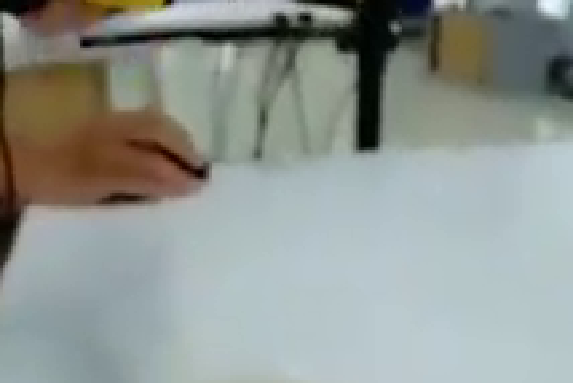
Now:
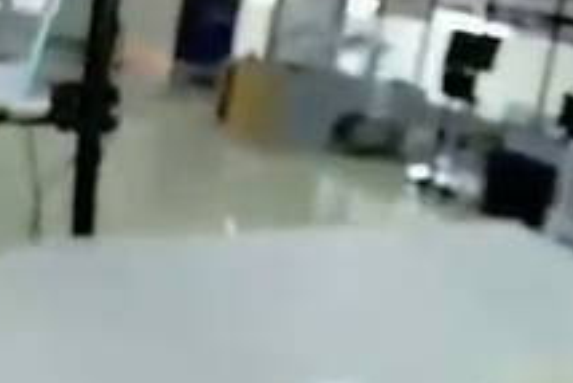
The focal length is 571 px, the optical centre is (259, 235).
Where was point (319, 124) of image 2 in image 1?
[533, 68]
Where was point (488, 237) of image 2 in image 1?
out of view
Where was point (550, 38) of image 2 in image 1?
out of view
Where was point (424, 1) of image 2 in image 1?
out of view
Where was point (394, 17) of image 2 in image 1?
out of view
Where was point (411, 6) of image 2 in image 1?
out of view
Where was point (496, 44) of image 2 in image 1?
out of view
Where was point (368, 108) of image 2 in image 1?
out of view
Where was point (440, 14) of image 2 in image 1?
out of view
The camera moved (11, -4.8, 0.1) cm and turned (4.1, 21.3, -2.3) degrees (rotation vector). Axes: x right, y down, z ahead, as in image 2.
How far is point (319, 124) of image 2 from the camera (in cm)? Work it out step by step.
In image 1: (533, 68)
Lens distortion: too large to triangulate
Depth ≈ 557.2 cm
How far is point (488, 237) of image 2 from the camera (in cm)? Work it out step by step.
In image 1: out of view, so can't triangulate
Depth ≈ 94.5 cm
